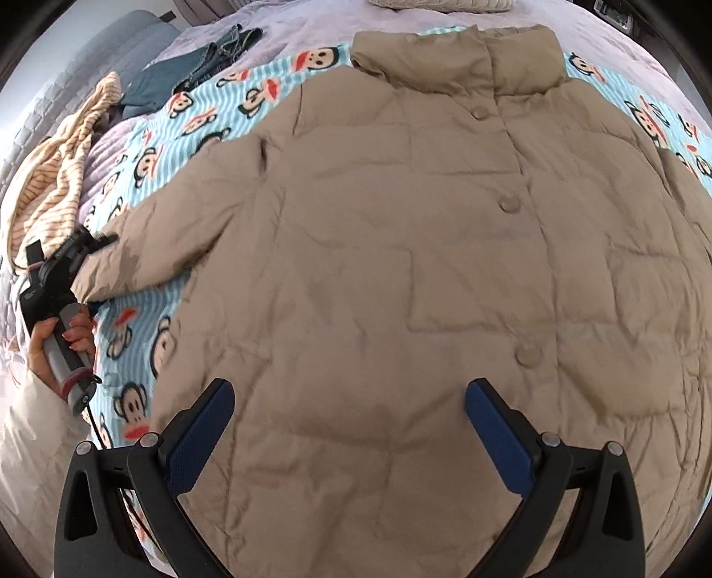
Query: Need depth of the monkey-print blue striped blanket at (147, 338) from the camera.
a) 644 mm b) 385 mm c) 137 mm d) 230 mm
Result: d
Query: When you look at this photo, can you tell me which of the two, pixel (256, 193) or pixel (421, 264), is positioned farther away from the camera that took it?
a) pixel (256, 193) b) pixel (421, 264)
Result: a
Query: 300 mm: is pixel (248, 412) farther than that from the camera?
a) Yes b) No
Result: b
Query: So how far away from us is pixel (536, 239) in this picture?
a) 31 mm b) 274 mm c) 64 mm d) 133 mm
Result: d
